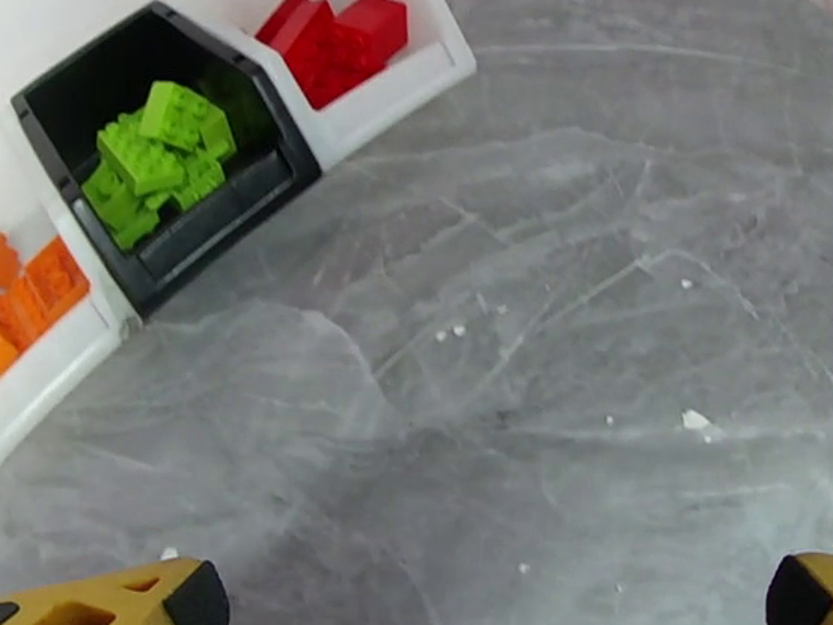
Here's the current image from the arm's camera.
Q1. Suppose the orange brick at <59, 282> gets flicked horizontally so it crosses the whole picture before leaving. Does it go right or left?
A1. right

Q2. If a scanner read this picture from top to bottom, which of the orange brick at <59, 282> or the green lego at <148, 167> would get scanned last?
A2. the orange brick

Q3. If the orange brick at <59, 282> gets towed away from the middle of the image, which side goes last, right or left?
A3. right

